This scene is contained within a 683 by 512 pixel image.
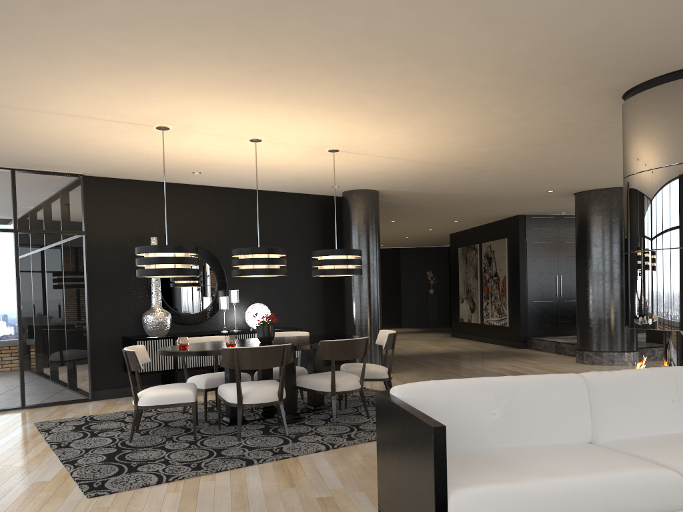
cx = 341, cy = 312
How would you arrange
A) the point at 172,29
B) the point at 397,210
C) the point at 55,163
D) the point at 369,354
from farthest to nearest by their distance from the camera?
the point at 397,210
the point at 369,354
the point at 55,163
the point at 172,29

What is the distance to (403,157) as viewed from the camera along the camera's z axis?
6.62 meters

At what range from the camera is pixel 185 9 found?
3083 millimetres

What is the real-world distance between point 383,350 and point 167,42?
9.55 metres

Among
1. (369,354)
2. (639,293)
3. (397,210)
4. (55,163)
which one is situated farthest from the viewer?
(397,210)

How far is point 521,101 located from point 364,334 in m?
4.51

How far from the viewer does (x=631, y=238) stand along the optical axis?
15.0ft

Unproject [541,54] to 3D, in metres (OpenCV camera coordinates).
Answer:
(1.29, -1.67, 3.81)

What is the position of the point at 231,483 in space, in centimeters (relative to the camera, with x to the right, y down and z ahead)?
(-72, 112, 385)

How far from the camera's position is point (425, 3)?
3.09 meters

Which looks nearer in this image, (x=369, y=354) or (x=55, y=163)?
(x=55, y=163)

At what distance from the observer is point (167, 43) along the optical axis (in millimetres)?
3497

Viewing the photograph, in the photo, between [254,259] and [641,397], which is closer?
[641,397]

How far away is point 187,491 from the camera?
373 centimetres

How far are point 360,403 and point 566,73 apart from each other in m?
3.77

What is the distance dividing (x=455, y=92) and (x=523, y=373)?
5086 millimetres

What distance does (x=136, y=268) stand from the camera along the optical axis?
7447 millimetres

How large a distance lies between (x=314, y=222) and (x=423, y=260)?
37.8ft

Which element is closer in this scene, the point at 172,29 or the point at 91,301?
the point at 172,29

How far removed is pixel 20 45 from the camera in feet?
11.4

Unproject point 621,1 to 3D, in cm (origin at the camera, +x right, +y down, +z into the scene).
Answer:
(148, -165, 312)

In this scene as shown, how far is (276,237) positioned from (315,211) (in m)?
0.79

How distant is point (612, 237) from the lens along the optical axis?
9.02 m
